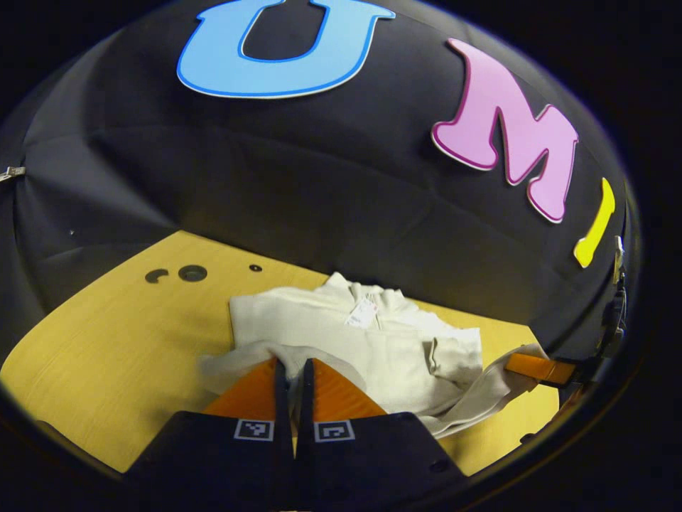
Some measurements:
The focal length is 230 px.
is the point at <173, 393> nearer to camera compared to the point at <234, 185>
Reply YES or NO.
YES
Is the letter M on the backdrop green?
No, it's pink.
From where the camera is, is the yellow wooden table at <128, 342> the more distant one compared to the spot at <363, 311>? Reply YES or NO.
NO
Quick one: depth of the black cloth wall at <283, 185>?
About 32.1 cm
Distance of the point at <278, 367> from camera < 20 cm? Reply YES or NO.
YES
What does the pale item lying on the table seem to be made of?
It seems to be made of soft fabric.
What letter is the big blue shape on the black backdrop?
The letter U
